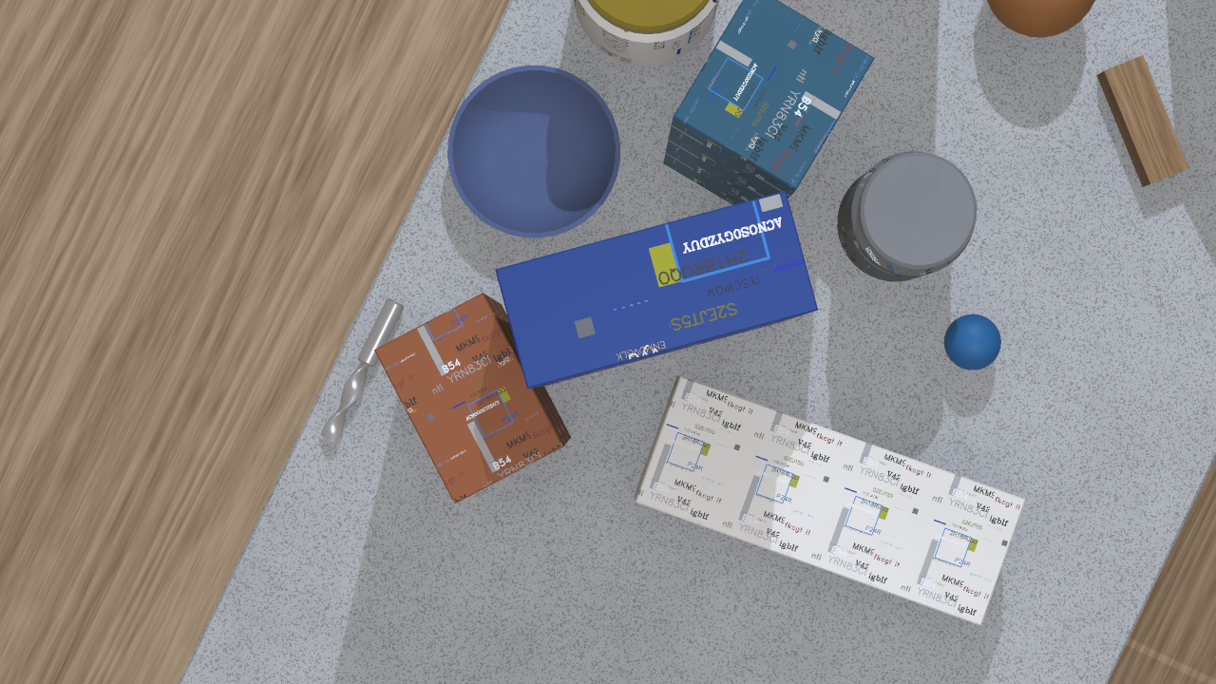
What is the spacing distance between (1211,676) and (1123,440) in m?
0.81

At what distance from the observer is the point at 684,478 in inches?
43.44

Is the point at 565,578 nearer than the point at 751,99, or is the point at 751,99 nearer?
the point at 751,99

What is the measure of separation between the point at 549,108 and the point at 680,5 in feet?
0.45

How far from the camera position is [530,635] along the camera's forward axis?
3.839ft

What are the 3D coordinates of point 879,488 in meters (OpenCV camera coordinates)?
(0.154, 0.083, 1.103)

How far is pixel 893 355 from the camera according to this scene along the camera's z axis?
1172 millimetres

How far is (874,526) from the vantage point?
1102 millimetres

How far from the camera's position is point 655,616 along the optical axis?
1.17 meters

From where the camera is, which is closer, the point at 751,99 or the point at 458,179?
the point at 751,99

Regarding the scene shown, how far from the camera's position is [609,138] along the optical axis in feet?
3.79

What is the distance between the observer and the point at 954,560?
110.2 centimetres

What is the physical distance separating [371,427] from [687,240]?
30.5cm

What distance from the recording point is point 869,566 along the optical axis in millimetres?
1102

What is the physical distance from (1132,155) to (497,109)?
383mm

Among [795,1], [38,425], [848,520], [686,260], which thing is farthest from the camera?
[38,425]

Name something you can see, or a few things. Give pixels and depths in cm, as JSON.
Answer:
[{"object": "jar", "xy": [907, 217], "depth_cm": 107.5}, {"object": "bowl", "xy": [534, 151], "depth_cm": 117.1}]

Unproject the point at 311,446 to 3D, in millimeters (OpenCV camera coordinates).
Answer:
(-180, 63, 1173)
